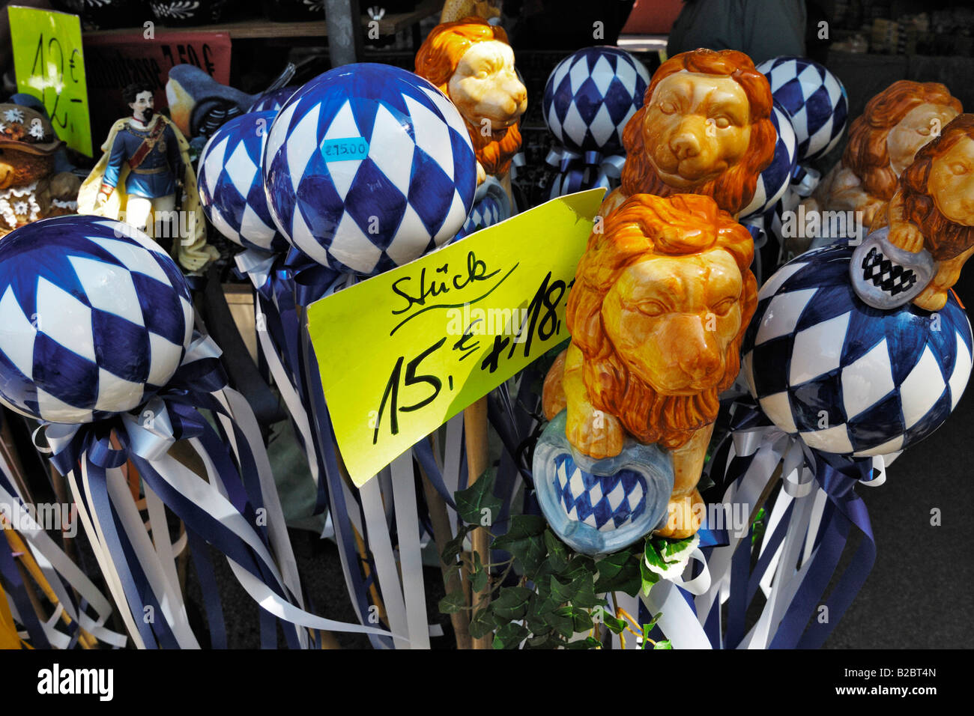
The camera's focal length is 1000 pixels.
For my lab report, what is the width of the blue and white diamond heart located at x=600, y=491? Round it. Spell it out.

Eight centimetres

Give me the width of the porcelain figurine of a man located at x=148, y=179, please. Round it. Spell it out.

Twelve centimetres

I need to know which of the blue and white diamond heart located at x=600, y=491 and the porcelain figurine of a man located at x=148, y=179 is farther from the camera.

The porcelain figurine of a man

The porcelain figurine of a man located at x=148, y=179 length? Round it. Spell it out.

Eighteen centimetres

